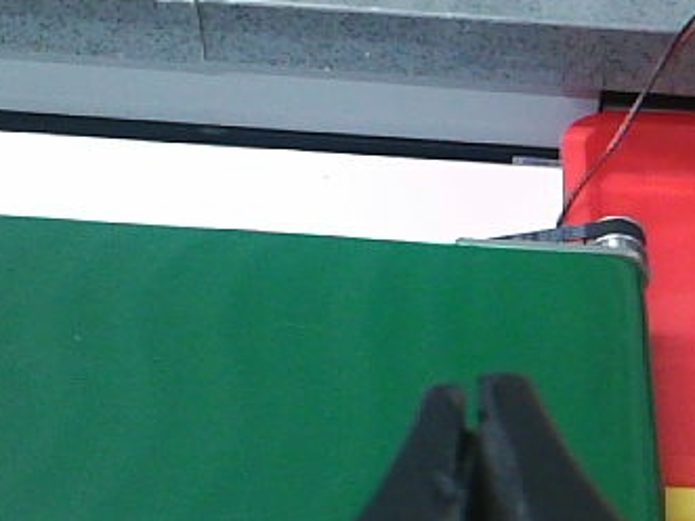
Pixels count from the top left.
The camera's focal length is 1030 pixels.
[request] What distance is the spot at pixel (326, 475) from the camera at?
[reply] 13.4 in.
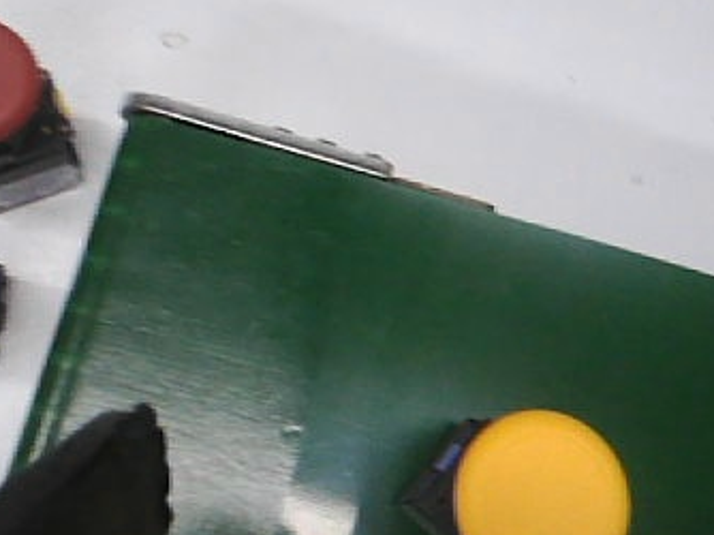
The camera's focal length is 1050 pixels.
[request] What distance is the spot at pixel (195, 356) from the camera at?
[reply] 11.6 in.
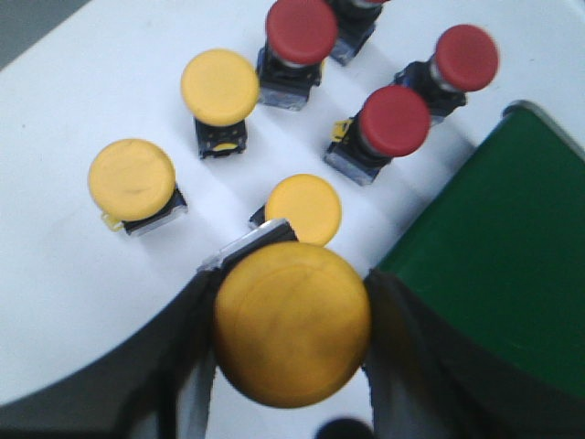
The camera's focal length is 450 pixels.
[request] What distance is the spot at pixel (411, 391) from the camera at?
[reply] 3.4 in.
